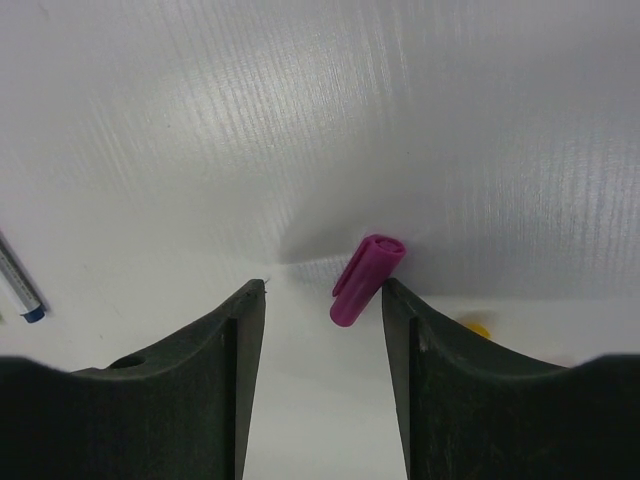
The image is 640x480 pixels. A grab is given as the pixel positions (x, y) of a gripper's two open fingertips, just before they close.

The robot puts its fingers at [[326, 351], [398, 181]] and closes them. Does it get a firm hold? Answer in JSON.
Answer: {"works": true}

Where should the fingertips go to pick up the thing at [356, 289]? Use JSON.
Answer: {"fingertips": [[337, 333], [395, 218]]}

